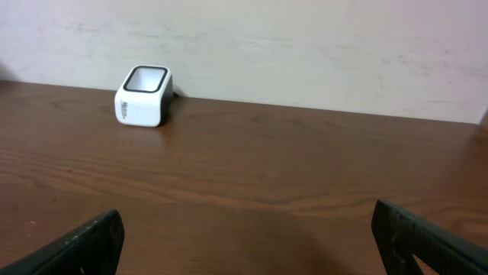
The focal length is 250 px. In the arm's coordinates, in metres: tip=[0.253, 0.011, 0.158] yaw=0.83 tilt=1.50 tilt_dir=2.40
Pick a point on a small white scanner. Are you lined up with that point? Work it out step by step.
Small white scanner: pixel (145, 92)
Spot straight below the gripper: below the picture
Offset right in the picture ~ -0.178 m
Offset up in the picture ~ 0.378 m
Picture right, in the arm's axes = (cos(yaw), sin(yaw)) = (cos(0.83), sin(0.83)) = (0.675, 0.738)
Picture up, in the arm's axes = (-sin(yaw), cos(yaw)) = (-0.738, 0.675)
Move = offset right * picture right + offset up * picture up = -0.178 * (0.675, 0.738) + 0.378 * (-0.738, 0.675) = (-0.399, 0.124) m
New position = tip + move = (0.253, 0.011) + (-0.399, 0.124) = (-0.146, 0.135) m
Length of the move = sqrt((-0.399)**2 + 0.124**2) = 0.418 m
Lined up (within 0.02 m)? 0.418 >= 0.02, so no
